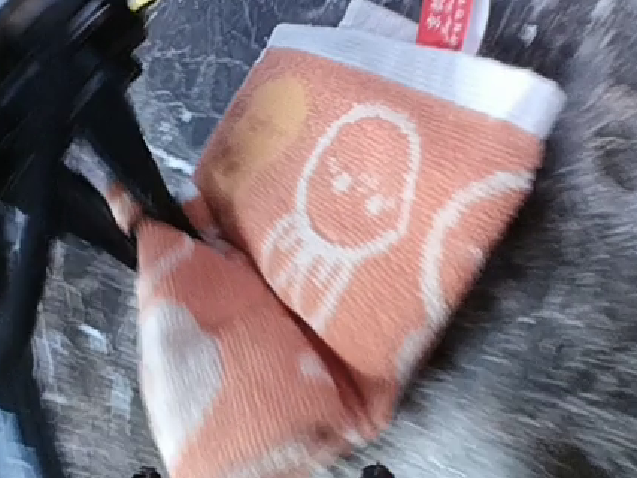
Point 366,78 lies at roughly 15.3 cm from the camera.
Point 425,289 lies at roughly 12.3 cm from the camera.
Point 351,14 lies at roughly 18.7 cm from the camera.
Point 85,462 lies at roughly 26.8 cm from the camera.
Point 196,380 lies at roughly 13.3 cm from the camera.
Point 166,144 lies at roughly 26.0 cm from the camera.
